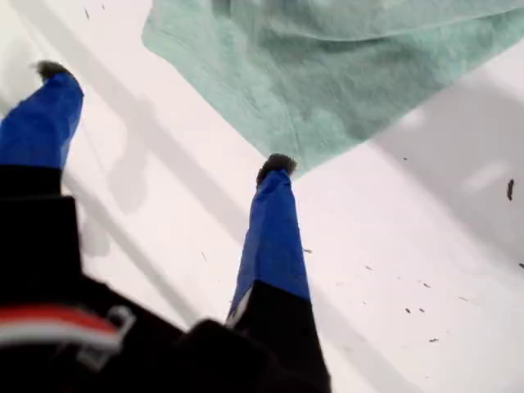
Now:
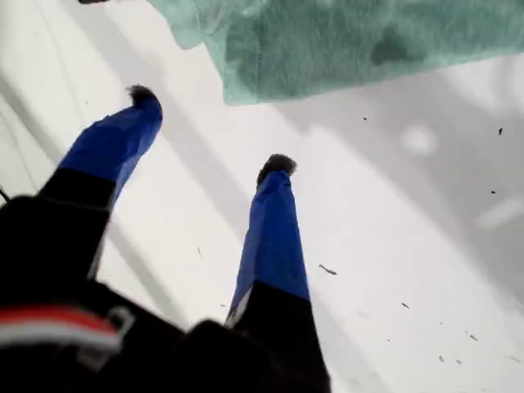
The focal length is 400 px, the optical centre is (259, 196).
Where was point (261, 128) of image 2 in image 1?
[228, 129]
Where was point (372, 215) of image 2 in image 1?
[327, 186]
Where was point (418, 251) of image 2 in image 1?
[370, 210]
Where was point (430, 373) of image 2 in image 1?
[410, 327]
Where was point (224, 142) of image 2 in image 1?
[202, 147]
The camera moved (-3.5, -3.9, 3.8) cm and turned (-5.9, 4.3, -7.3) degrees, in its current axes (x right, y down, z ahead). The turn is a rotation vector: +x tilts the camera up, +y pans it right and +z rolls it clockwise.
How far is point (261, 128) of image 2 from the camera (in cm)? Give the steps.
Same point in image 1: (228, 129)
Lens distortion: small
Without the rotation = (228, 129) rotated by (5.9, -4.3, 7.3) degrees = (208, 80)
Shift in x = 208 − 261 = -53 px
Pixels from centre = 208 − 259 = -51 px
Depth = (focal length × move right − pixels from centre × move ahead) ÷ shift = (400 × (-3.5) − (-51) × 3.8) ÷ (-53) = (-1400 − (-193.8)) ÷ (-53) = -1206.2 ÷ (-53) = 22.8 cm
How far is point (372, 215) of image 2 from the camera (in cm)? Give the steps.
Same point in image 1: (327, 186)
Lens distortion: small
Without the rotation = (327, 186) rotated by (5.9, -4.3, 7.3) degrees = (300, 152)
Shift in x = 300 − 372 = -72 px
Pixels from centre = 300 − 259 = 41 px
Depth = (focal length × move right − pixels from centre × move ahead) ÷ shift = (400 × (-3.5) − 41 × 3.8) ÷ (-72) = (-1400 − 155.8) ÷ (-72) = -1555.8 ÷ (-72) = 21.6 cm
